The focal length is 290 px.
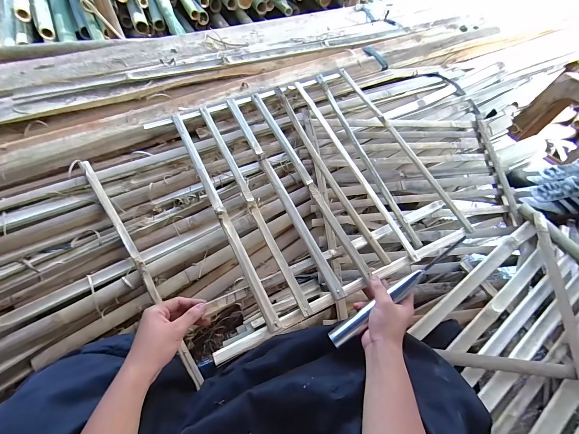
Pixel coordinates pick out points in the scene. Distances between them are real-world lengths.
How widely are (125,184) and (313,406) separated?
56.1 cm

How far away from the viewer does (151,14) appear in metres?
1.52

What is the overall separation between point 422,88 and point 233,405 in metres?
0.91

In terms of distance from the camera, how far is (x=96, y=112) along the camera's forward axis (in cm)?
75.1

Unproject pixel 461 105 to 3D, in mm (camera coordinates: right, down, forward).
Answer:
(495, -320, 826)

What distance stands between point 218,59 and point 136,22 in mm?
1051

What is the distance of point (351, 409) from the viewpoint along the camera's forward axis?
383 millimetres

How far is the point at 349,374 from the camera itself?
41.0 cm

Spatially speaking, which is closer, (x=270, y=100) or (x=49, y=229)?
(x=49, y=229)

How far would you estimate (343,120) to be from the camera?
70.4cm

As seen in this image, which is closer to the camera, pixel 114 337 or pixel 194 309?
pixel 194 309

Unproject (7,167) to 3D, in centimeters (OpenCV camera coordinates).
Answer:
(-60.9, -10.7, 62.2)

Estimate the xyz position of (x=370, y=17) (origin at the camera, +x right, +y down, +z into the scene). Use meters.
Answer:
(0.308, -0.755, 1.089)

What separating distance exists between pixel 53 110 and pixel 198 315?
0.67m

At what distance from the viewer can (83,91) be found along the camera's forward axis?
0.74 meters

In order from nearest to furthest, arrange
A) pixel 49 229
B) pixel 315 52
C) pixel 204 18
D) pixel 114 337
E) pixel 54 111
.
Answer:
pixel 114 337
pixel 49 229
pixel 54 111
pixel 315 52
pixel 204 18

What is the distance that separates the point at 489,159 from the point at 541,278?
0.31 metres

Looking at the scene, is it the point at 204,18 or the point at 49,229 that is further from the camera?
the point at 204,18

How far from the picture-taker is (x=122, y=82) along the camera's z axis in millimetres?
761

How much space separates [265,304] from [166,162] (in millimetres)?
428

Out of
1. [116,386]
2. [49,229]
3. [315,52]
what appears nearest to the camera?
[116,386]

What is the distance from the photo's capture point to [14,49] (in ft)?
2.89

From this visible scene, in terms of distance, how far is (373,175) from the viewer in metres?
0.62
